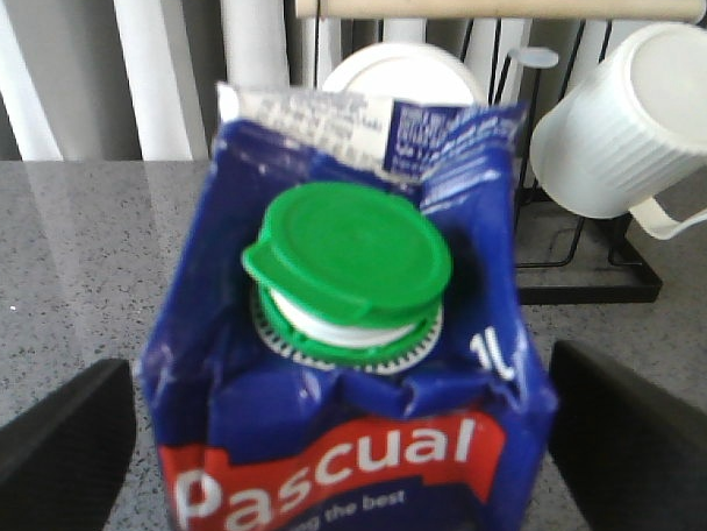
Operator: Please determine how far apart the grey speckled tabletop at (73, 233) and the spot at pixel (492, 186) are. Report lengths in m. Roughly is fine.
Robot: 0.39
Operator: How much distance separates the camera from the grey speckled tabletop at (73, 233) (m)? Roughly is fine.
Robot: 0.42
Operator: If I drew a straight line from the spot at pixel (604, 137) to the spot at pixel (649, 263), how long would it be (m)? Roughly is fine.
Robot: 0.16
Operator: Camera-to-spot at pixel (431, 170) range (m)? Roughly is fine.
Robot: 0.11
